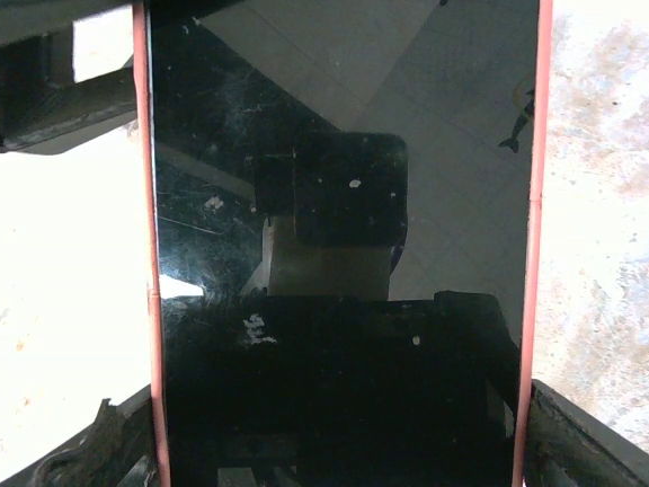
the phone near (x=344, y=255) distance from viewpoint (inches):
3.4
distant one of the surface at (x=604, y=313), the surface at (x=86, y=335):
surface at (x=86, y=335)
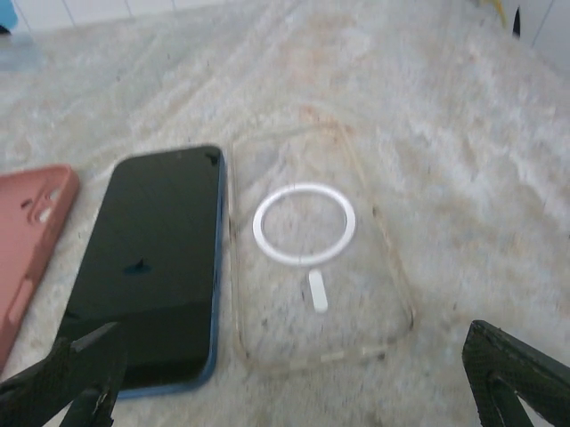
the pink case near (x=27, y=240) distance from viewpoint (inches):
7.8
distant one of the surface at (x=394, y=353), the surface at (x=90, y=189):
surface at (x=90, y=189)
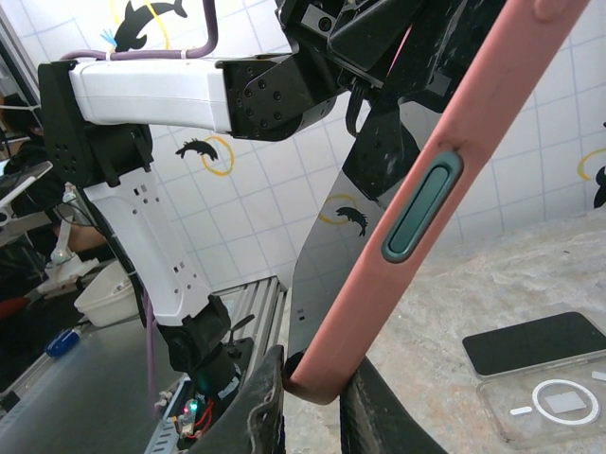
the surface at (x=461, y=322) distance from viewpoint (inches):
20.5
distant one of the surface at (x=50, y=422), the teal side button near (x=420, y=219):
surface at (x=50, y=422)
